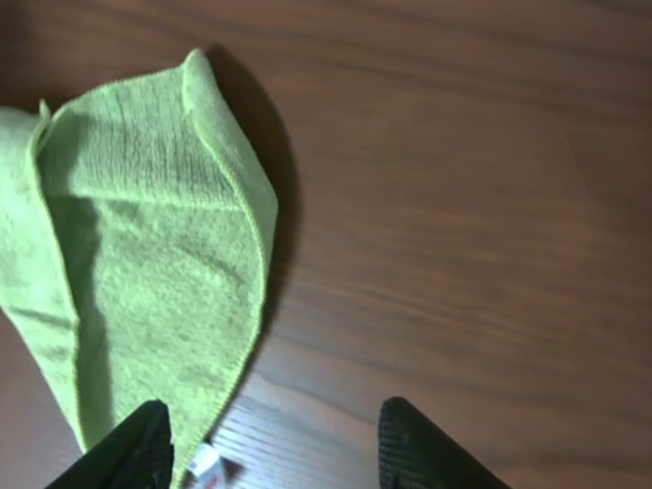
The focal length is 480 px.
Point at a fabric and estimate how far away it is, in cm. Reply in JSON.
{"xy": [99, 204], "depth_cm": 29.0}
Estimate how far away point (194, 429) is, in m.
0.282
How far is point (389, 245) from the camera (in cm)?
24.6
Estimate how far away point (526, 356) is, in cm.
22.6
